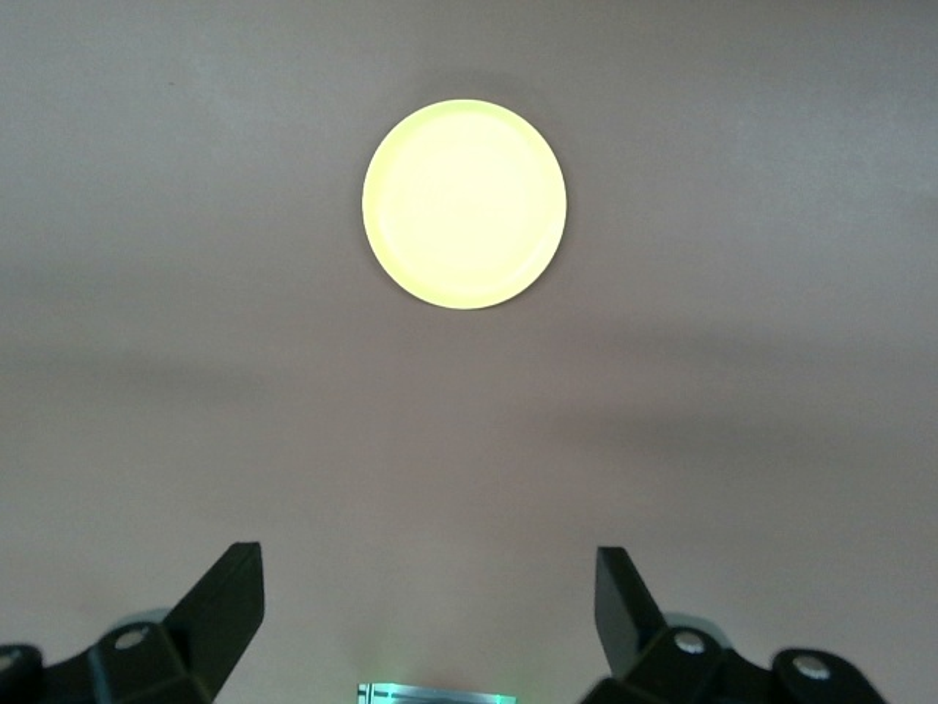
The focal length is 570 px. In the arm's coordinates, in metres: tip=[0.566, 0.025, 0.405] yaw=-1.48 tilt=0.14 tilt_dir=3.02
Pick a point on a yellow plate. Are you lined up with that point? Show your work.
Yellow plate: pixel (463, 198)
Where the gripper would land: (469, 313)
Gap right in the picture ~ -0.003 m
Gap up in the picture ~ 0.108 m
Picture right, in the arm's axes = (cos(yaw), sin(yaw)) = (cos(-1.48), sin(-1.48)) = (0.091, -0.996)
Picture up, in the arm's axes = (-sin(yaw), cos(yaw)) = (0.996, 0.091)
Move = gap right * picture right + gap up * picture up = -0.003 * (0.091, -0.996) + 0.108 * (0.996, 0.091) = (0.107, 0.013) m
Target = tip + move = (0.566, 0.025) + (0.107, 0.013) = (0.673, 0.038) m
Length of the move = sqrt(0.107**2 + 0.013**2) = 0.108 m
Lined up (within 0.02 m)? 0.108 >= 0.02, so no
